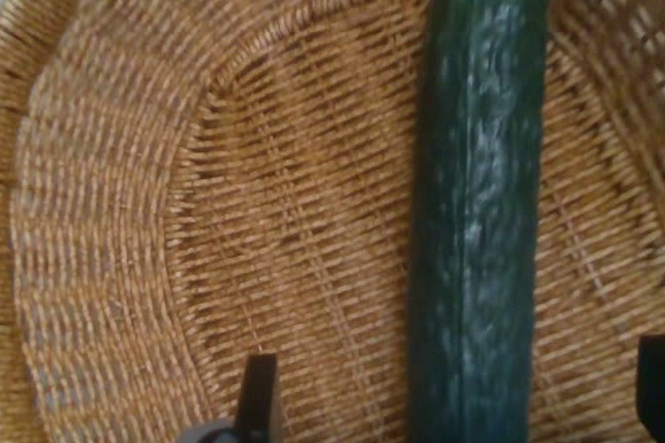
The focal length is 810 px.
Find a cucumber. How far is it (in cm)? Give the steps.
Position in the image: (475, 222)
Endpoints: (413, 207), (538, 213)
Size in the image = √((538 − 413)² + (213 − 207)²) = 125 px
Actual size ≈ 3.7 cm
Distance from the camera = focal length × actual size ÷ size in the image = 810 × 3.7 ÷ 125 = 24.0 cm
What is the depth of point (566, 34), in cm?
26.4
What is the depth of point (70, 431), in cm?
27.9
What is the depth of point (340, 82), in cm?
29.3
